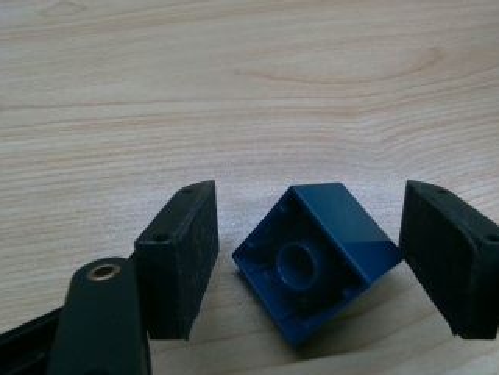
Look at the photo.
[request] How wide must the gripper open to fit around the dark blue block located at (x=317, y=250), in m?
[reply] 0.038 meters
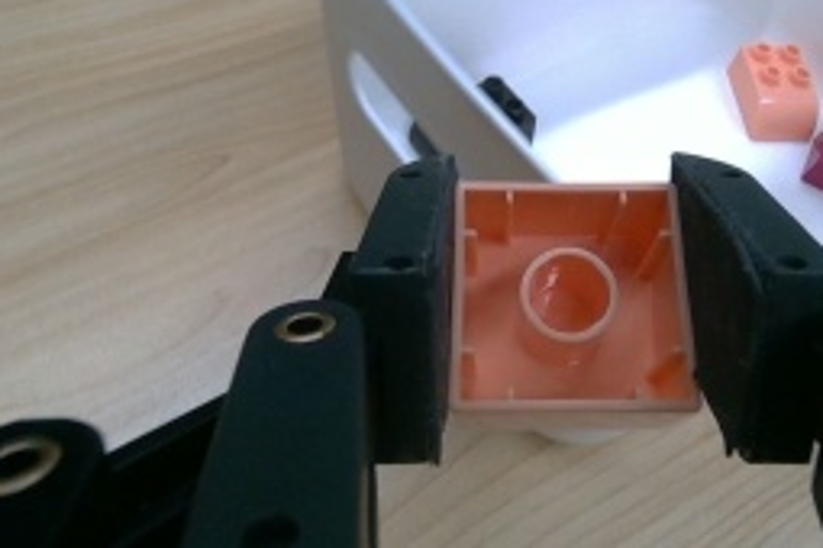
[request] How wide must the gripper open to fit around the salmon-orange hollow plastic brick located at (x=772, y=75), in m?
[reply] 0.038 meters
